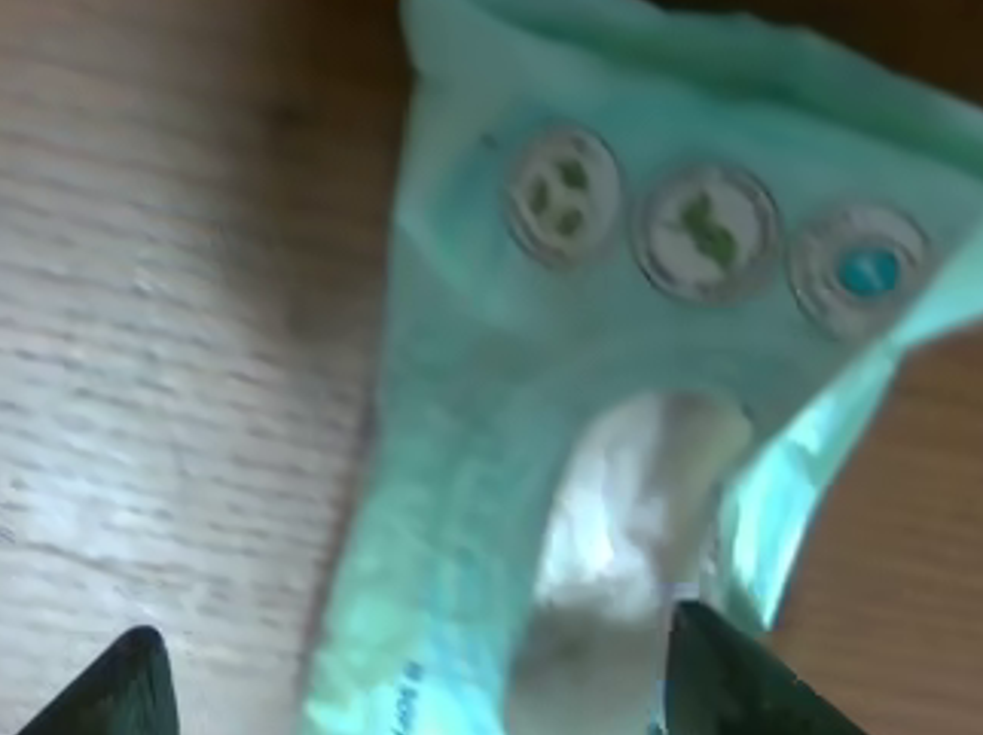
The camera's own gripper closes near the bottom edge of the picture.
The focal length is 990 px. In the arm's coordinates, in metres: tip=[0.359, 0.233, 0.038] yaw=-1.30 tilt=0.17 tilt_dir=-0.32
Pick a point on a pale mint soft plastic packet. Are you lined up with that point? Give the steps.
Pale mint soft plastic packet: pixel (618, 413)
Where the gripper would land: (365, 496)
Offset right in the picture ≈ 0.027 m
Offset up in the picture ≈ 0.022 m
Picture right, in the arm's axes = (cos(yaw), sin(yaw)) = (cos(-1.30), sin(-1.30)) = (0.267, -0.964)
Picture up, in the arm's axes = (-sin(yaw), cos(yaw)) = (0.964, 0.267)
Move = offset right × picture right + offset up × picture up = 0.027 × (0.267, -0.964) + 0.022 × (0.964, 0.267) = (0.028, -0.020) m
New position = tip + move = (0.359, 0.233) + (0.028, -0.020) = (0.387, 0.213) m
Length of the move = √(0.028² + (-0.020)²) = 0.034 m
Lined up (within 0.02 m)? 0.034 ≥ 0.02, so no
